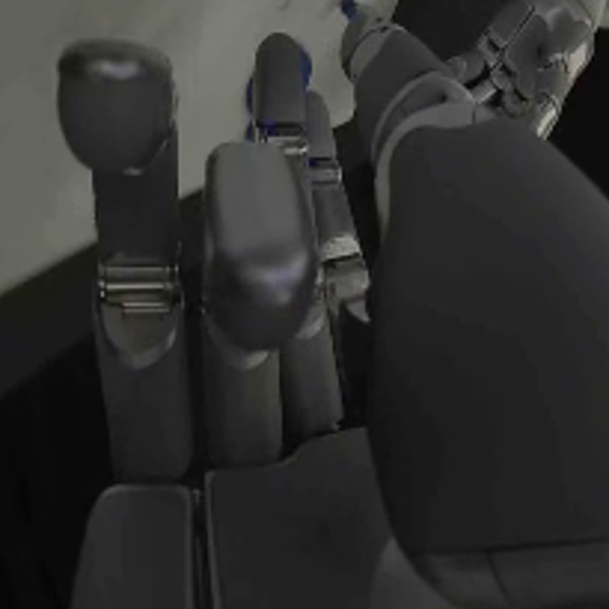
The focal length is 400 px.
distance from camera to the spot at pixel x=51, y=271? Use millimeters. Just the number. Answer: 250
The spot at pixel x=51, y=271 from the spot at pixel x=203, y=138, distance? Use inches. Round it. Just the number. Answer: 5
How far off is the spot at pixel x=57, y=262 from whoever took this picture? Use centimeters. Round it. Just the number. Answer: 25
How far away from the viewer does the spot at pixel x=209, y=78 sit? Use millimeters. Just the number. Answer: 239
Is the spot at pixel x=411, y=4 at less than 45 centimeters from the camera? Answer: Yes
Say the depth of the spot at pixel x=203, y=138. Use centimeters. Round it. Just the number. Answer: 27
